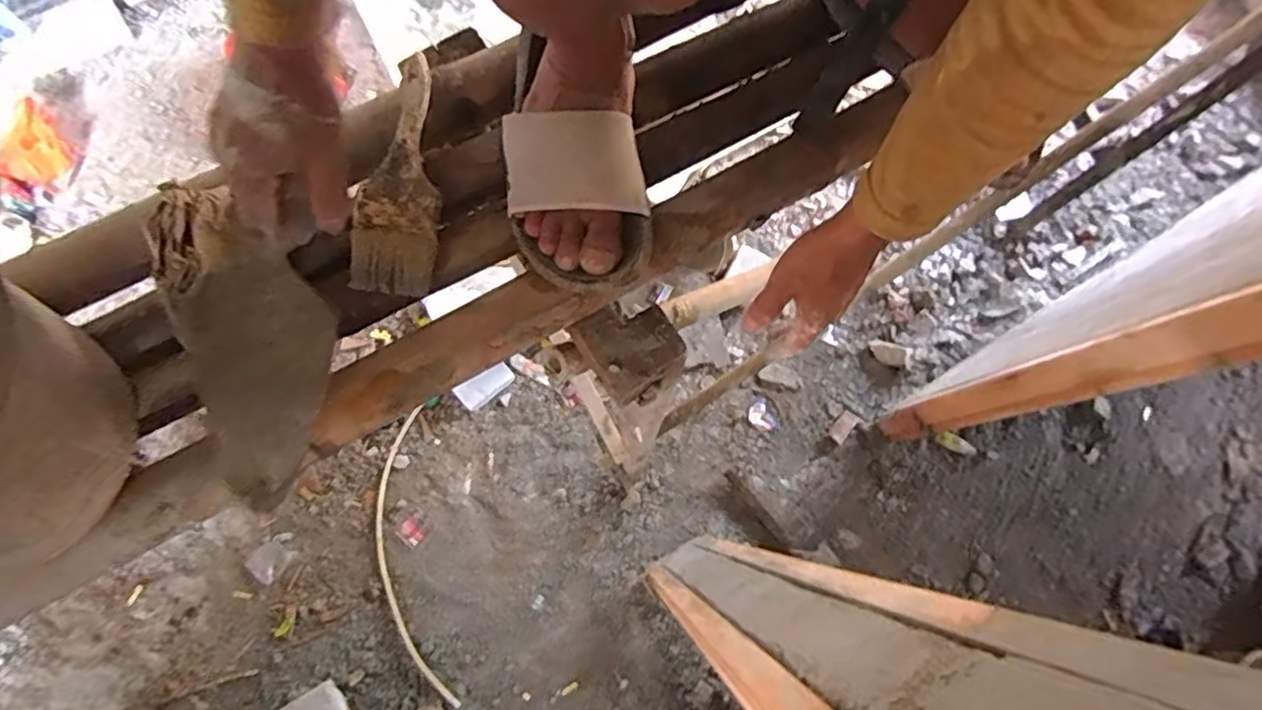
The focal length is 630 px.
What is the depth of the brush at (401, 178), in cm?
50.7
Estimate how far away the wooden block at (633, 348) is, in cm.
57.2
